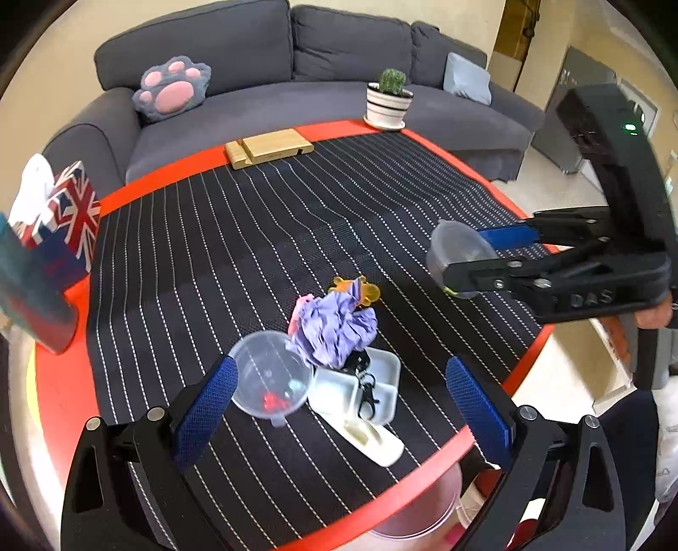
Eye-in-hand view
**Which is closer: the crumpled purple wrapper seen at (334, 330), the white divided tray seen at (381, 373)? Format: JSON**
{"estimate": "crumpled purple wrapper"}

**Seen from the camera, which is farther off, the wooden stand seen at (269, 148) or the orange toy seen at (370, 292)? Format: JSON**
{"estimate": "wooden stand"}

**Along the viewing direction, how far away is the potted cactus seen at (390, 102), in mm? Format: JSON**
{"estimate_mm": 399}

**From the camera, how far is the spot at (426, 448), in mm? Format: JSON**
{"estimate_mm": 158}

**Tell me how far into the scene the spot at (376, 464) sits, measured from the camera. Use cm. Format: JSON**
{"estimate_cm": 15.0}

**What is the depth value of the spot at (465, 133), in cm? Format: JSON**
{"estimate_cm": 86.0}

